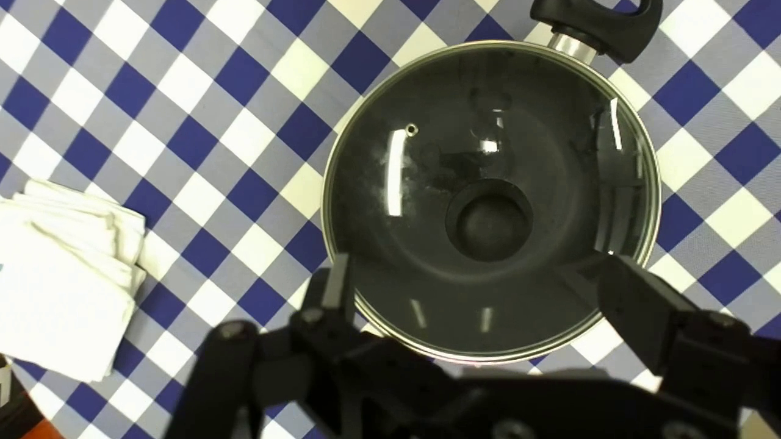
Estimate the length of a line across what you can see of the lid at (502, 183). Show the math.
Actual span: about 25.1 cm
Opposite edges: (385, 329), (593, 72)
Apparent span = sqrt((593 - 385)^2 + (329 - 72)^2) = 331 px
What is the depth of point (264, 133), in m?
0.46
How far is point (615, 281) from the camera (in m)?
0.15
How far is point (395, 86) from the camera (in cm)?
33.4
